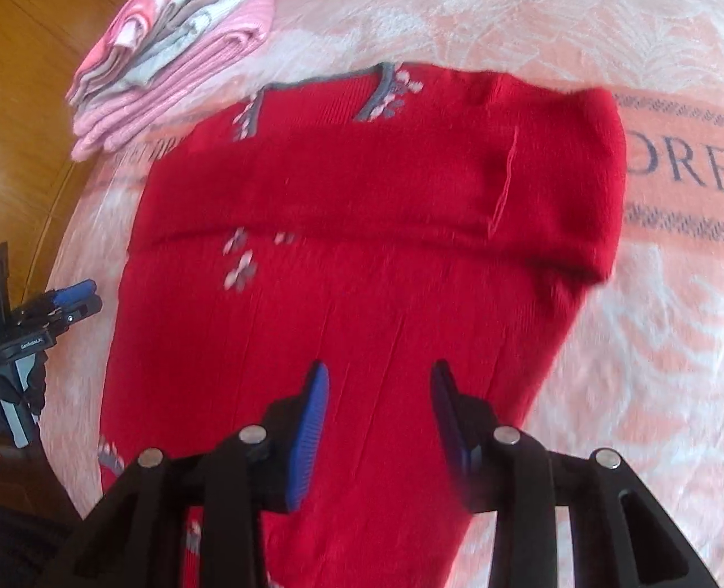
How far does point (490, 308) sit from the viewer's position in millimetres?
181

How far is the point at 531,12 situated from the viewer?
0.786 feet

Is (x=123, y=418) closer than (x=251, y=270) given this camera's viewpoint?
No

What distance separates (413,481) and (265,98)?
0.391m

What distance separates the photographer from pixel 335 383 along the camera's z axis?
208mm

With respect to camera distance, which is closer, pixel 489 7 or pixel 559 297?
pixel 559 297

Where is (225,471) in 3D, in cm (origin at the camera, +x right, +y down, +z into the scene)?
(-3.0, 3.9, 6.5)

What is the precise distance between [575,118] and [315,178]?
0.624ft

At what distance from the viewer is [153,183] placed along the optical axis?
1.254ft

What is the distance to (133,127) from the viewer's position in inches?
19.36

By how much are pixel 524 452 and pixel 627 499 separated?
0.098 feet

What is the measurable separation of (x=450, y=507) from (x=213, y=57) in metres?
0.624

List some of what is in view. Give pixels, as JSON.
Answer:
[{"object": "bed", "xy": [688, 312]}, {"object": "pink blanket", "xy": [688, 340]}]

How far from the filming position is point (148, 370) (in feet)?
0.944

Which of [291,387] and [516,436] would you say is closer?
[516,436]

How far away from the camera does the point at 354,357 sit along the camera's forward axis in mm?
208

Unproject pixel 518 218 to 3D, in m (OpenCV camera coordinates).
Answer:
(0.089, -0.043, 0.181)

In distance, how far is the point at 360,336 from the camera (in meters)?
0.210
